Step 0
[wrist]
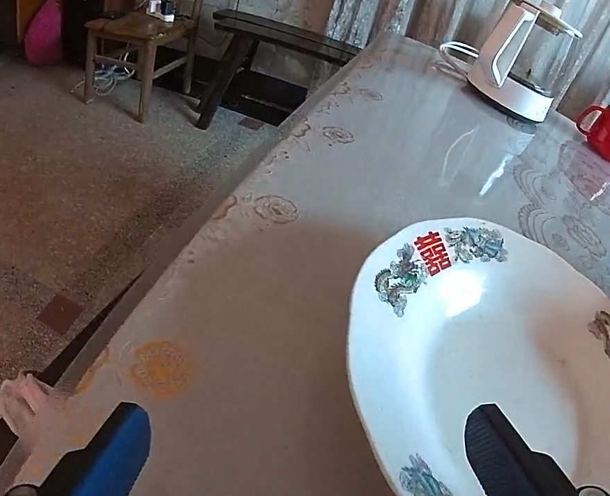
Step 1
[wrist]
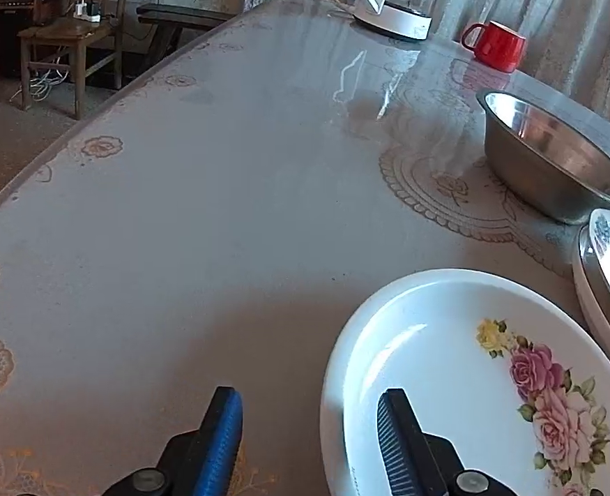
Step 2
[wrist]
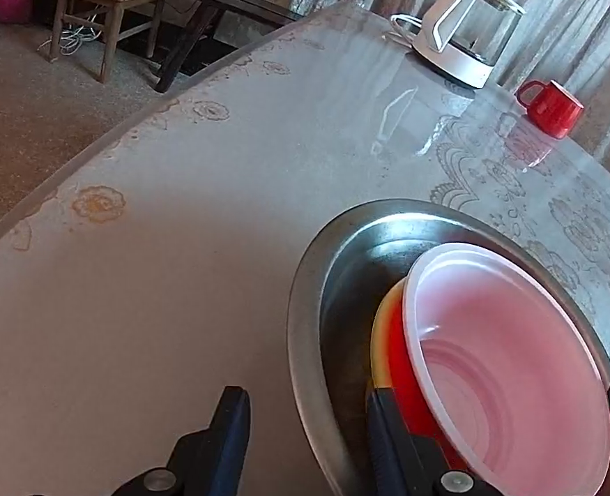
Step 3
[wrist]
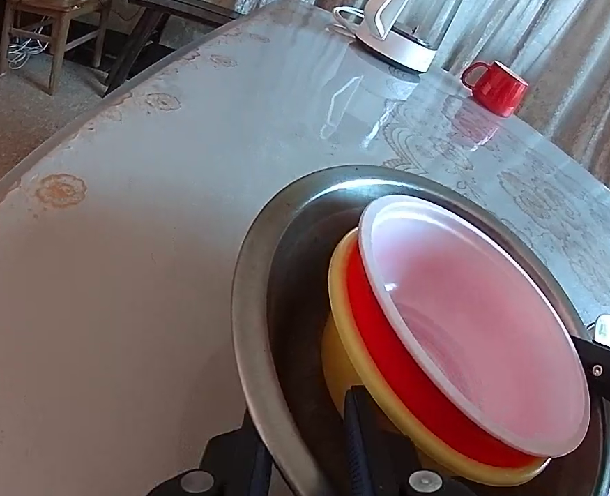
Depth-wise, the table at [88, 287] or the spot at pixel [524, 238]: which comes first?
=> The table at [88, 287]
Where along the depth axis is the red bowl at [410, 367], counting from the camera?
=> About 0.4 ft
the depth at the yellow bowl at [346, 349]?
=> About 0.4 ft
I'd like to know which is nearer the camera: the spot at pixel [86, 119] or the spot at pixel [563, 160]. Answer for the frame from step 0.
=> The spot at pixel [563, 160]
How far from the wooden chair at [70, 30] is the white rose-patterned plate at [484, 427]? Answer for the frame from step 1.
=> About 7.0 ft
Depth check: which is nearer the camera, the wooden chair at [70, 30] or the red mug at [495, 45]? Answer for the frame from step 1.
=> The red mug
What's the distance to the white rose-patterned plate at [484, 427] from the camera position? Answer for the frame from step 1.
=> About 0.5 ft
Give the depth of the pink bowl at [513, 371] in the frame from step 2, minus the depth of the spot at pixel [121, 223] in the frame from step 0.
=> -3.7 ft
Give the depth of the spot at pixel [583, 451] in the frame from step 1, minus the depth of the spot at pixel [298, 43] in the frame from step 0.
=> -4.8 ft
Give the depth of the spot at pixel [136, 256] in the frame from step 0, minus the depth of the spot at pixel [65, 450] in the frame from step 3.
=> 3.7 ft
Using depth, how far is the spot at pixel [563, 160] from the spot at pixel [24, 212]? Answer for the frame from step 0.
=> About 4.9 ft
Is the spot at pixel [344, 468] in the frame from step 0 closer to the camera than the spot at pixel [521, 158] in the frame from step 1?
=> Yep
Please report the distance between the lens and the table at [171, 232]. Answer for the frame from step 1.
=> About 0.6 ft
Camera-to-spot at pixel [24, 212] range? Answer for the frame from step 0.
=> About 4.1 ft
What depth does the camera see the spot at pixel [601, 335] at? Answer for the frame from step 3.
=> About 0.8 ft
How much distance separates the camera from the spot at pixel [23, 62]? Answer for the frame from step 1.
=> About 5.2 ft
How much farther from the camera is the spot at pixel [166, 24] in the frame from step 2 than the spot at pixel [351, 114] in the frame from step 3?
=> 4.8 ft
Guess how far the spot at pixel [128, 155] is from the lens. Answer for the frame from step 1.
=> About 0.8 ft
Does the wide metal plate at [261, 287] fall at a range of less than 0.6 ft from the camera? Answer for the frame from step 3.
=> Yep
